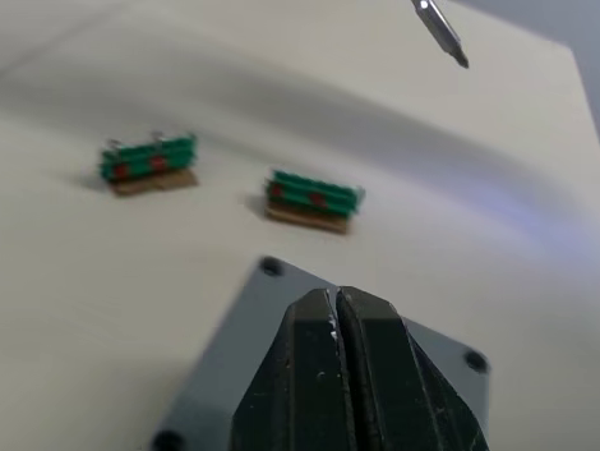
Q: How far back from the lens is the green terminal block at column 300, row 201 (centimeters)? Roughly is fine.
A: 24 cm
Q: Tell me the width of the green terminal block at column 300, row 201 in the real world. (in centimeters) Roughly is fine.
A: 2 cm
Q: I need the length of the green terminal block at column 300, row 201. (in centimeters) Roughly is fine.
A: 5 cm
